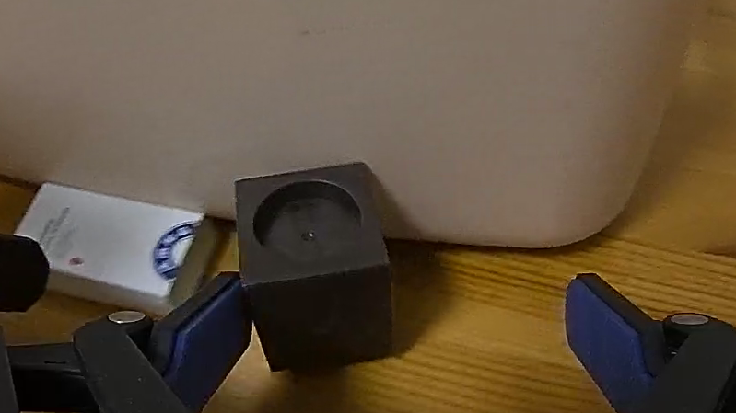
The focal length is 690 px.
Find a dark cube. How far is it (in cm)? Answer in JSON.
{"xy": [313, 251], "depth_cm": 13.1}
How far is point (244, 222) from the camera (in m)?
0.133
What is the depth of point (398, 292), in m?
0.185
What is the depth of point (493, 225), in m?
0.178
